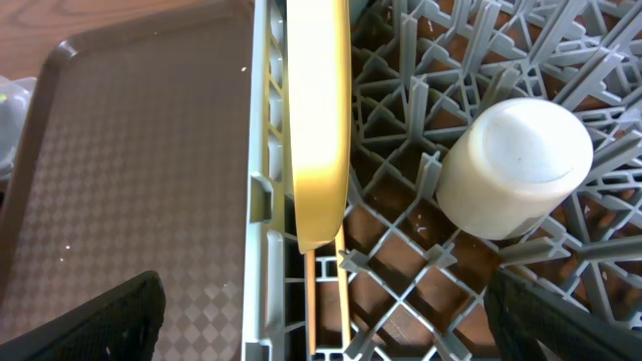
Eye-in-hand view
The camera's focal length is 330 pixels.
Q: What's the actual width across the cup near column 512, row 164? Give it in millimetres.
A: Somewhere near 60 millimetres.
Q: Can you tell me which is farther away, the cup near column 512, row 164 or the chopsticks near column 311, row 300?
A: The chopsticks is the more distant one.
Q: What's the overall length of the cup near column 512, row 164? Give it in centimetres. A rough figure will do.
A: I'd say 10 centimetres.
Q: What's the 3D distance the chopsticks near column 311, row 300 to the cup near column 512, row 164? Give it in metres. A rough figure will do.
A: Approximately 0.17 metres.
